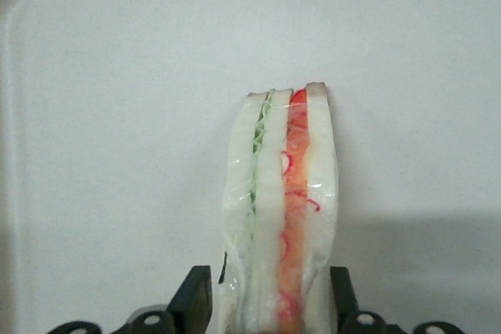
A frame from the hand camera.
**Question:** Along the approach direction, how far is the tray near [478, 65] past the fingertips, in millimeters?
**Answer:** 68 millimeters

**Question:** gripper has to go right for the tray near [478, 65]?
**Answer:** yes

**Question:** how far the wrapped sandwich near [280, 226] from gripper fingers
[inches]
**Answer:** 1.1 inches

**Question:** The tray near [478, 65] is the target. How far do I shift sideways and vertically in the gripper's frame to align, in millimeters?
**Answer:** 112 millimeters to the right, 95 millimeters up

